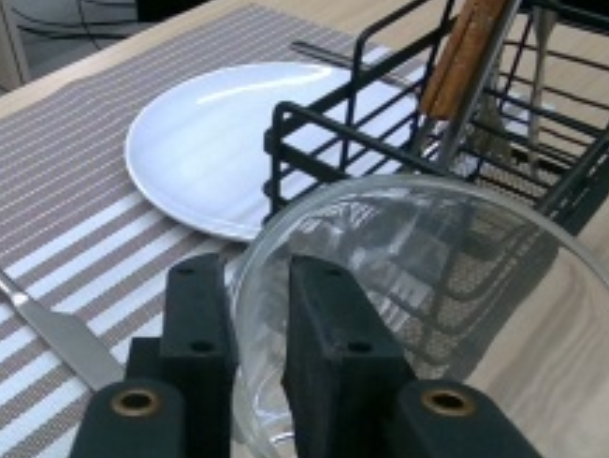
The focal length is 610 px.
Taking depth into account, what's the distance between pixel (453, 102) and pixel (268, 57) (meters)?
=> My estimate is 0.31 meters.
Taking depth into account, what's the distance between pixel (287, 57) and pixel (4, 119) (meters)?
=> My estimate is 0.24 meters.
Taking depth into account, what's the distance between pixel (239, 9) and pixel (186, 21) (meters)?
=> My estimate is 0.05 meters.
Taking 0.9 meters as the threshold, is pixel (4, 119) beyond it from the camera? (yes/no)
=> no
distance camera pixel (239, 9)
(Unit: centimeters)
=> 60 centimeters or so.
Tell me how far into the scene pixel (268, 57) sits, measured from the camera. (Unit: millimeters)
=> Estimated at 527 millimeters.
